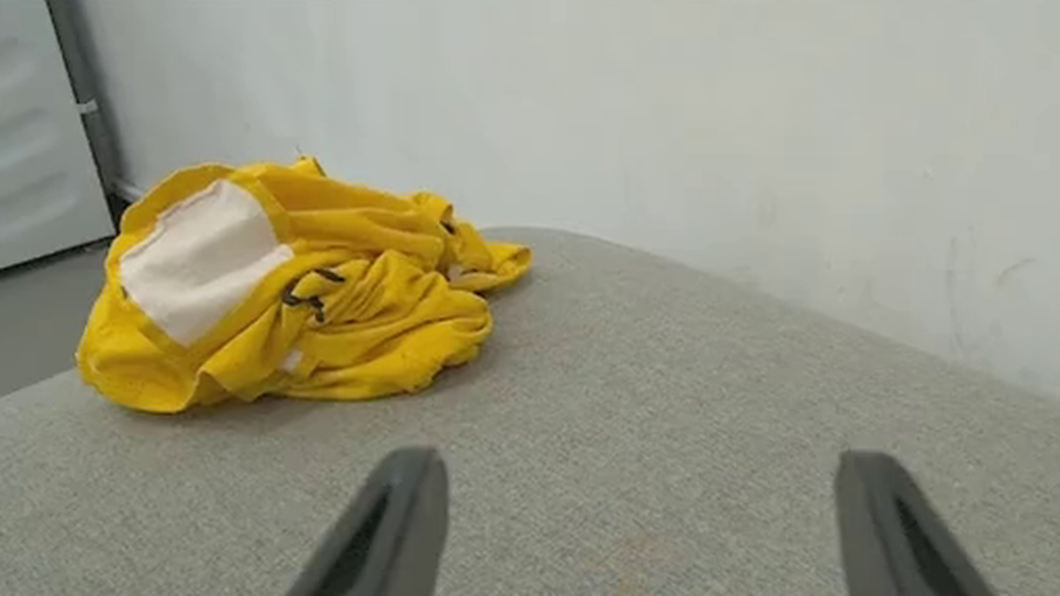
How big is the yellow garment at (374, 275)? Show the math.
Real size ~ 20.8 cm
Edge pixels: (102, 292), (527, 267)
Apparent size = sqrt((527 - 102)**2 + (292 - 267)**2) = 426 px
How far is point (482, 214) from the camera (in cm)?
95.7
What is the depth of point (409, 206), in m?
0.468
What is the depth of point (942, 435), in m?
0.405
